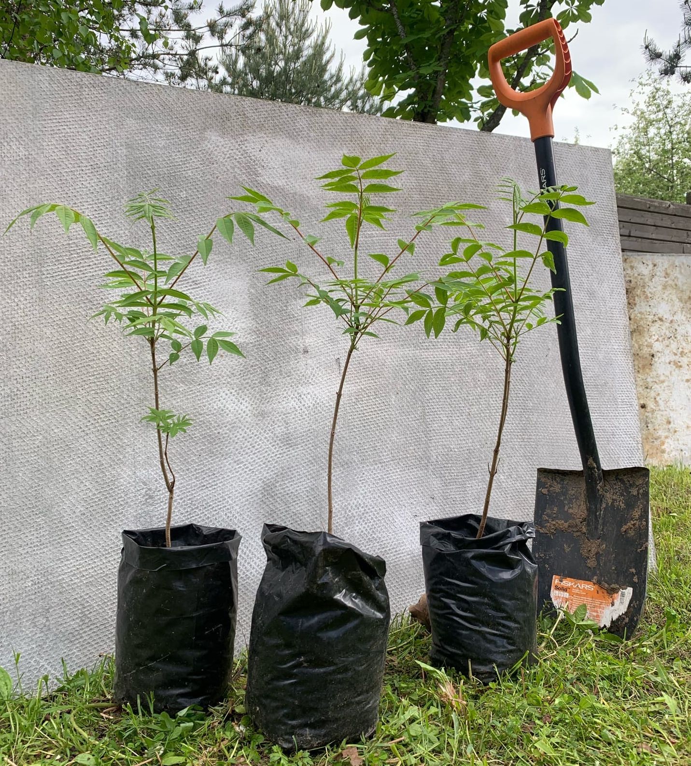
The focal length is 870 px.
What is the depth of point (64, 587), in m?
1.537
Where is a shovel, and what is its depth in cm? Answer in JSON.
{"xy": [589, 496], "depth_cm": 170.2}
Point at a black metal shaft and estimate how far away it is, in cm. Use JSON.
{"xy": [570, 350], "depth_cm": 167.2}
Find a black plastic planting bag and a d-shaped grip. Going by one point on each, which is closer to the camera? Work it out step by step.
Black plastic planting bag: pixel (316, 640), depth ≈ 128.2 cm
D-shaped grip: pixel (542, 93), depth ≈ 163.1 cm
Compare the depths: 128.2 < 163.1
Closer to the camera: black plastic planting bag
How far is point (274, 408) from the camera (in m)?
1.704
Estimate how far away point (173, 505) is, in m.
1.612
